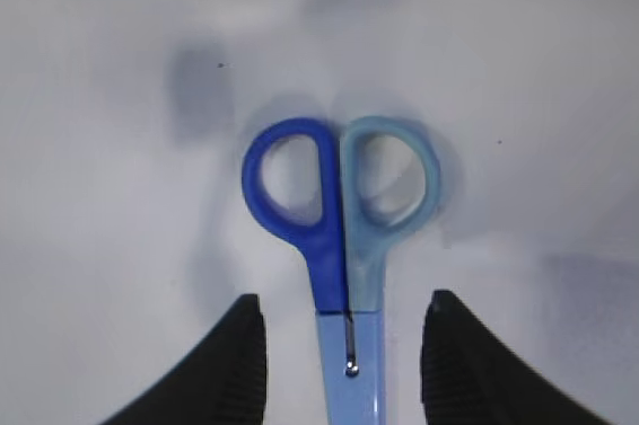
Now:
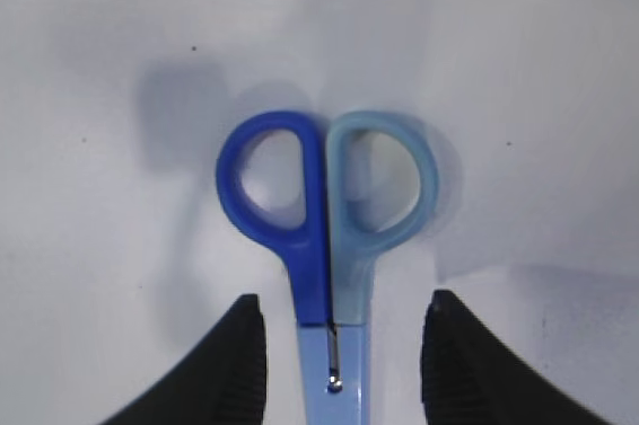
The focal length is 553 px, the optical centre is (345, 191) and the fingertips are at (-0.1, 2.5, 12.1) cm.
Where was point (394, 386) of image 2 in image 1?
[407, 371]
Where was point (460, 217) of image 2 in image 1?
[463, 208]
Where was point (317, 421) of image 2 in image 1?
[336, 404]
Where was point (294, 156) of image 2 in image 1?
[311, 158]
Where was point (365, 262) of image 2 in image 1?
[377, 254]
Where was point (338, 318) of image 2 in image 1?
[353, 306]
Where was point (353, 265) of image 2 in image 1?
[366, 257]
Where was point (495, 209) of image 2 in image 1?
[495, 203]
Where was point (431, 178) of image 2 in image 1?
[436, 177]
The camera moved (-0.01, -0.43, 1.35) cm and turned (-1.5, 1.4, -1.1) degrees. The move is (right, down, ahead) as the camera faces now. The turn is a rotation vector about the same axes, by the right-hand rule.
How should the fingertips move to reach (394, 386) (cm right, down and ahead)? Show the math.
Match in image 1: (407, 371)
Lens distortion: small
With the camera's turn undone = (407, 371) rotated by (1.5, -1.4, 1.1) degrees = (390, 356)
Shift in y = 356 - 386 = -30 px
Pixels from centre = 356 - 191 = 165 px
Depth = (focal length · move down - pixels from centre · move ahead) / shift = (553 · (-0.43) - 165 · 1.35) / (-30) = (-237.79 - 222.75) / (-30) = -460.54 / (-30) = 15.4 cm
Right of the camera = (x - centre x) · depth / focal length = (394 - 345) · 15.4 / 553 = 1.4 cm
Down from the camera = (y - centre y) · depth / focal length = (386 - 191) · 15.4 / 553 = 5.4 cm
From the fingertips = (right, down, depth) - fingertips = (1.4, 5.4, 15.4) - (-0.1, 2.5, 12.1) = (1.5, 2.9, 3.3) cm
Would the fingertips close on that exact spot? no
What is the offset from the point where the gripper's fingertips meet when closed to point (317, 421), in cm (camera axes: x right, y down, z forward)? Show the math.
Match in image 1: (336, 404)
Lens distortion: small
With the camera's turn undone = (336, 404) rotated by (1.5, -1.4, 1.1) degrees = (319, 387)
Shift in y = 387 - 421 = -34 px
Pixels from centre = 387 - 191 = 196 px
Depth = (focal length · move down - pixels from centre · move ahead) / shift = (553 · (-0.43) - 196 · 1.35) / (-34) = (-237.79 - 264.6) / (-34) = -502.39 / (-34) = 14.8 cm
Right of the camera = (x - centre x) · depth / focal length = (317 - 345) · 14.8 / 553 = -0.7 cm
Down from the camera = (y - centre y) · depth / focal length = (421 - 191) · 14.8 / 553 = 6.2 cm
From the fingertips = (right, down, depth) - fingertips = (-0.7, 6.2, 14.8) - (-0.1, 2.5, 12.1) = (-0.6, 3.7, 2.7) cm
Would the fingertips close on that exact spot? no
